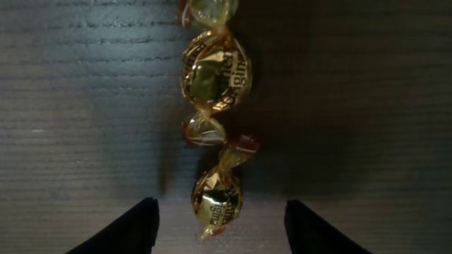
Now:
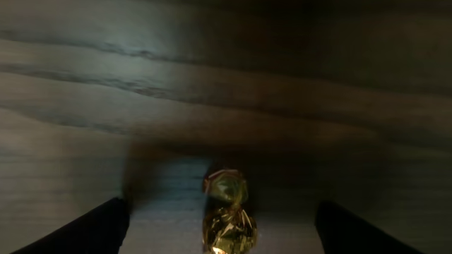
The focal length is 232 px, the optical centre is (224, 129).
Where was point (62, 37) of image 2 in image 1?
out of view
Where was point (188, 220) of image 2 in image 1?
[163, 75]
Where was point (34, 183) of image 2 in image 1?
out of view
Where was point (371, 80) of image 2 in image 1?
out of view
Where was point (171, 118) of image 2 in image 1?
out of view
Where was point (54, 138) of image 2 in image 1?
out of view
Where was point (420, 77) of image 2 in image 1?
out of view
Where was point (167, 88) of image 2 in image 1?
out of view
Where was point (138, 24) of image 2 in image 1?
out of view
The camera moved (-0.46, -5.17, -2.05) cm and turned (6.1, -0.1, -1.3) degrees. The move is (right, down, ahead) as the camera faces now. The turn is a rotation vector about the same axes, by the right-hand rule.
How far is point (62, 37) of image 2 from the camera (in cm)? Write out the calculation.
Same point in image 1: out of view, so can't triangulate
Depth by eye ≈ 7.7 cm
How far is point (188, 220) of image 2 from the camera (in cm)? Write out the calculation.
Same point in image 1: (163, 75)
Lens distortion: small
Corrected for the turn = (163, 75) rotated by (-6.1, 0.1, 1.3) degrees = (166, 99)
Shift in y = 99 - 220 = -121 px
Pixels from centre = 99 - 129 = -30 px
Depth = (focal length · move down - pixels from centre · move ahead) / shift = (232 · (-5.17) - (-30) · (-2.05)) / (-121) = (-1199.44 - 61.5) / (-121) = -1260.94 / (-121) = 10.4 cm
